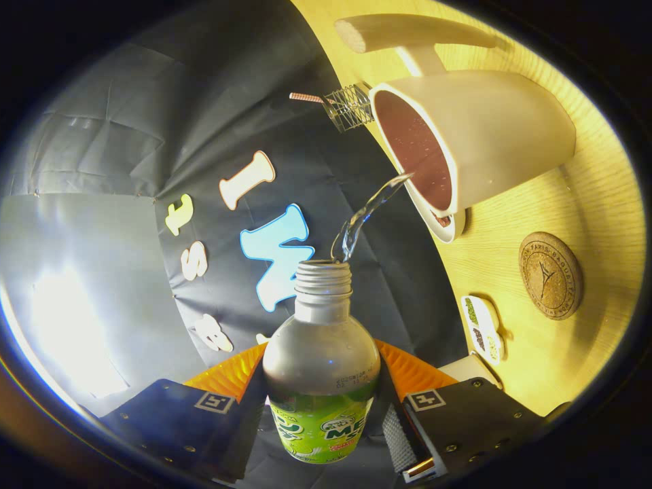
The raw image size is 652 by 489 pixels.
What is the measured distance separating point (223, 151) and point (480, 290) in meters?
1.128

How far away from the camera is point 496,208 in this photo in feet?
0.614

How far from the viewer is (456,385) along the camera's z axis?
63 mm

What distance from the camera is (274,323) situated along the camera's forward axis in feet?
2.423

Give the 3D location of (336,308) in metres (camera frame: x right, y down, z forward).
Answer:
(0.005, 0.034, 0.100)

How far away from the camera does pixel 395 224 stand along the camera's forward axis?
606 mm

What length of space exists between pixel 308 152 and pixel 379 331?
71.3 cm

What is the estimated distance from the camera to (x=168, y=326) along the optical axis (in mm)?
1028

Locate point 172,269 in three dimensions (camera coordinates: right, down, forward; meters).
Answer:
(-0.879, 0.154, 1.057)

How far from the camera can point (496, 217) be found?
19.3 centimetres

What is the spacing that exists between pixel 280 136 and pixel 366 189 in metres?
0.451

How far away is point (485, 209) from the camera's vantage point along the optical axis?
0.685 ft

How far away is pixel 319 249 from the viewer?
68.7 cm

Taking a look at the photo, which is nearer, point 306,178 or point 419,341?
point 419,341

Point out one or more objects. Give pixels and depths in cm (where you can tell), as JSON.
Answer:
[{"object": "coaster", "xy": [550, 275]}, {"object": "bottle", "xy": [320, 367], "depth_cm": 8.5}, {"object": "square marker tag", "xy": [214, 401], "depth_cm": 5.6}]

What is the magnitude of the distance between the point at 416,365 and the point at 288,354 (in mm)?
68

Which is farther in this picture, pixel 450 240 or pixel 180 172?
pixel 180 172
